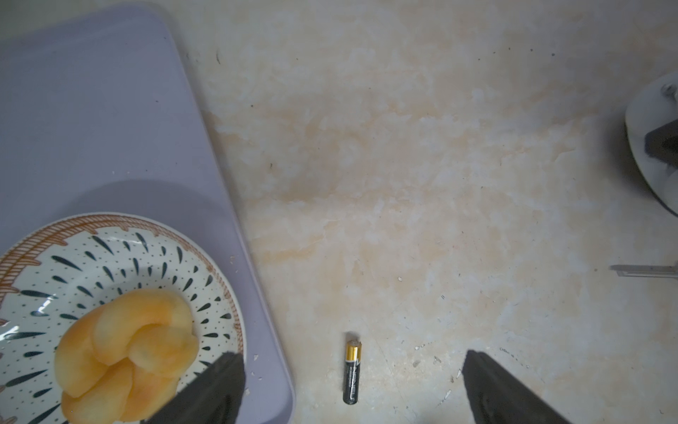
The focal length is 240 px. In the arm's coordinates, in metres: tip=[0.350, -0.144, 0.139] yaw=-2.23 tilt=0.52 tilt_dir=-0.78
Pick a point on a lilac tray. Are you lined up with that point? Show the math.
Lilac tray: pixel (104, 142)
Where the gripper would land: (335, 287)
Error right in the image ≈ -0.197 m
Error up in the image ≈ 0.121 m
Image right, in the arm's axes = (cos(yaw), sin(yaw)) = (cos(-2.23), sin(-2.23)) = (-0.612, -0.790)
Image up, in the arm's axes = (-sin(yaw), cos(yaw)) = (0.790, -0.612)
Move = error right × image right + error up × image up = -0.197 × (-0.612, -0.790) + 0.121 × (0.790, -0.612) = (0.216, 0.082) m
Target = tip + move = (0.350, -0.144) + (0.216, 0.082) = (0.566, -0.062) m
Distance to move = √(0.216² + 0.082²) = 0.231 m
Lined up (within 0.02 m)? 0.231 ≥ 0.02, so no
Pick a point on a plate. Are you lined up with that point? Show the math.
Plate: pixel (93, 257)
Where the gripper would land: (335, 287)
Error right in the image ≈ -0.201 m
Error up in the image ≈ 0.030 m
Image right, in the arm's axes = (cos(yaw), sin(yaw)) = (cos(-2.23), sin(-2.23)) = (-0.612, -0.790)
Image up, in the arm's axes = (-sin(yaw), cos(yaw)) = (0.790, -0.612)
Move = error right × image right + error up × image up = -0.201 × (-0.612, -0.790) + 0.030 × (0.790, -0.612) = (0.147, 0.140) m
Target = tip + move = (0.350, -0.144) + (0.147, 0.140) = (0.497, -0.004) m
Distance to move = √(0.147² + 0.140²) = 0.203 m
Lined up (within 0.02 m)? 0.203 ≥ 0.02, so no
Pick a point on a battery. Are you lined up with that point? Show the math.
Battery: pixel (351, 376)
Where the gripper would land: (335, 287)
Error right in the image ≈ 0.013 m
Error up in the image ≈ -0.069 m
Image right, in the arm's axes = (cos(yaw), sin(yaw)) = (cos(-2.23), sin(-2.23)) = (-0.612, -0.790)
Image up, in the arm's axes = (-sin(yaw), cos(yaw)) = (0.790, -0.612)
Move = error right × image right + error up × image up = 0.013 × (-0.612, -0.790) + (-0.069) × (0.790, -0.612) = (-0.062, 0.032) m
Target = tip + move = (0.350, -0.144) + (-0.062, 0.032) = (0.288, -0.112) m
Distance to move = √((-0.062)² + 0.032²) = 0.070 m
Lined up (within 0.02 m)? 0.070 ≥ 0.02, so no
